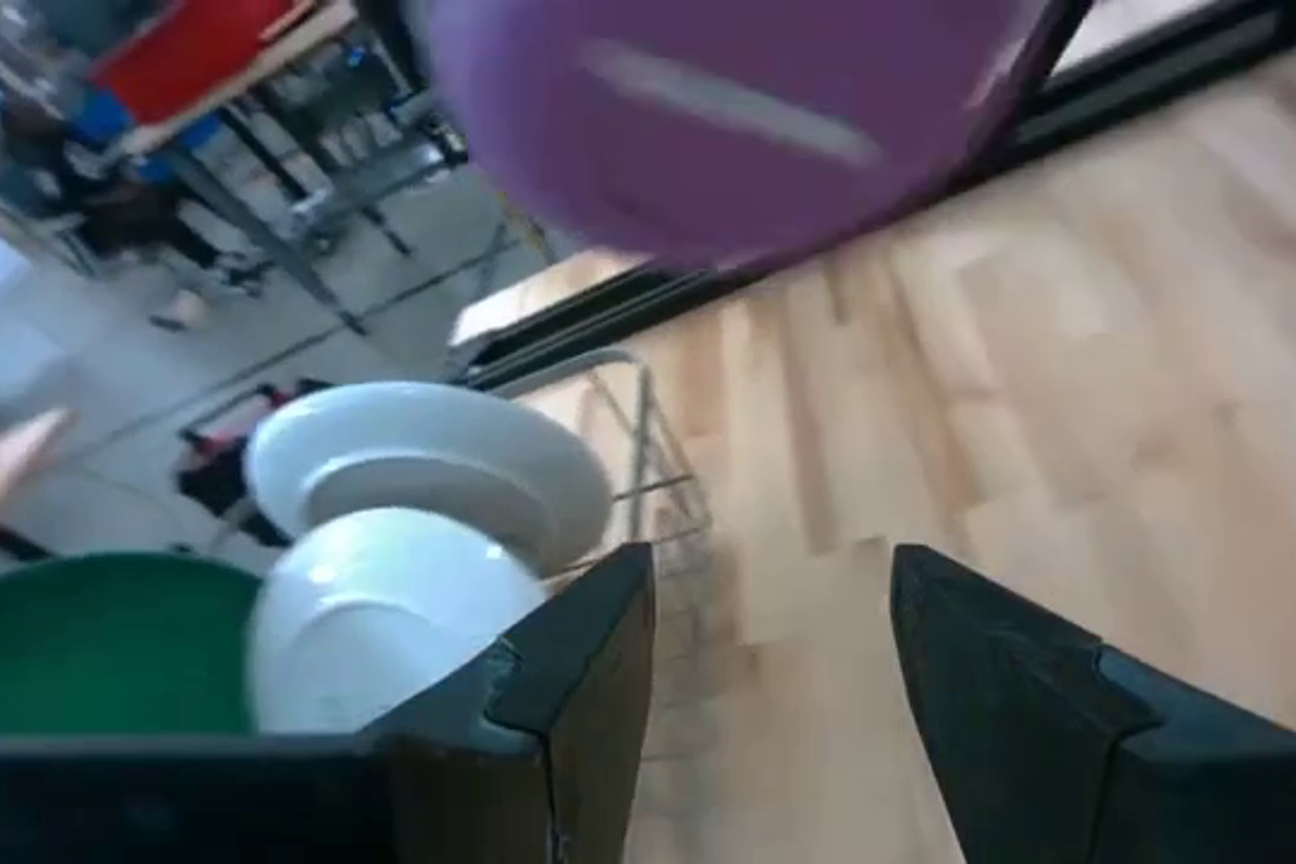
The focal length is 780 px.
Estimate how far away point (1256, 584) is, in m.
0.324
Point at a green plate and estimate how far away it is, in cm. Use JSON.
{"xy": [87, 646], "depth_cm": 38.7}
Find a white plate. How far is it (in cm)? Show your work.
Position in the image: (435, 447)
Edges: (251, 444), (609, 495)
Size in the image = √((609 − 251)² + (495 − 444)²) = 362 px
Actual size ≈ 18.8 cm
Distance from the camera = focal length × actual size ÷ size in the image = 780 × 18.8 ÷ 362 = 40.5 cm
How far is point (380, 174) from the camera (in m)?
3.398
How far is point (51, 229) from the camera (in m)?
4.226
